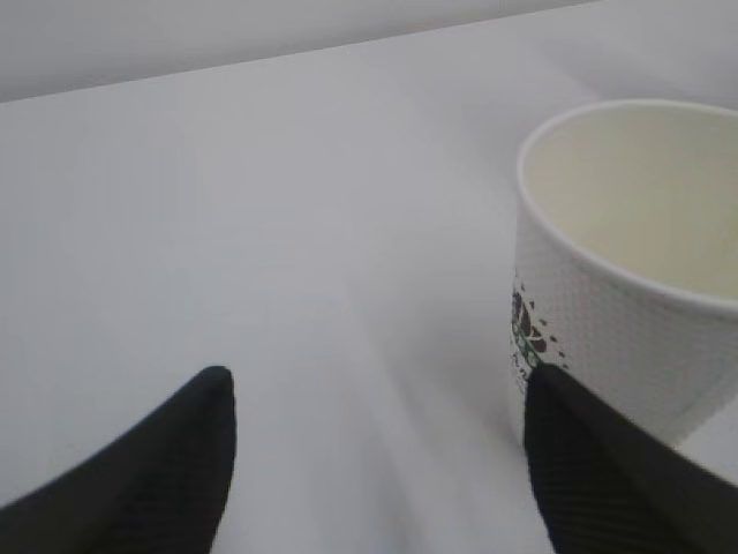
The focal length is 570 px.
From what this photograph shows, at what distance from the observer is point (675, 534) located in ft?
0.21

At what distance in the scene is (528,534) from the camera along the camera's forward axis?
0.19 metres

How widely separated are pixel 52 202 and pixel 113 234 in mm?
51

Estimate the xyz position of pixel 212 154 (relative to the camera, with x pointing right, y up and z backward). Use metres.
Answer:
(-0.098, 0.065, -0.355)

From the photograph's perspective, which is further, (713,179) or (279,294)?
(279,294)

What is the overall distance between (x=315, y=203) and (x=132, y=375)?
13.4cm

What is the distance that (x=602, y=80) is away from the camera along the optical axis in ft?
1.39

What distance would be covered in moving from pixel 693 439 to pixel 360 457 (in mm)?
126

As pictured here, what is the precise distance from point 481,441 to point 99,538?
171mm

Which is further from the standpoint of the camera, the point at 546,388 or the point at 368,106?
the point at 368,106

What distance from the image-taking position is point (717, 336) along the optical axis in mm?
127

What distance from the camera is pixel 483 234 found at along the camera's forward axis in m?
0.30

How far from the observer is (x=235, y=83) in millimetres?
423

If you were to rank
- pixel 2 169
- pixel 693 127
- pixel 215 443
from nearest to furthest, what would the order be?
pixel 215 443, pixel 693 127, pixel 2 169

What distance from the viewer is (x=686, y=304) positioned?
0.12 meters

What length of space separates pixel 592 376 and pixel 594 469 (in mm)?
77

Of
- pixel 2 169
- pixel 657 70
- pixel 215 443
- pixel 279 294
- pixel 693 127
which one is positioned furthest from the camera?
pixel 657 70

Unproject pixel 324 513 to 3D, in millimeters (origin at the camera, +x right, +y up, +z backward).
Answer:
(-15, -87, -195)

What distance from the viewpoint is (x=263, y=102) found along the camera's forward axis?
403 mm

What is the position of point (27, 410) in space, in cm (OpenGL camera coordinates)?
(-13.4, -5.9, -22.4)

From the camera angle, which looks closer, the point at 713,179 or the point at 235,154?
the point at 713,179

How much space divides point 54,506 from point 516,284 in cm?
13.7

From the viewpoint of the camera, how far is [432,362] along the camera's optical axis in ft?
0.79
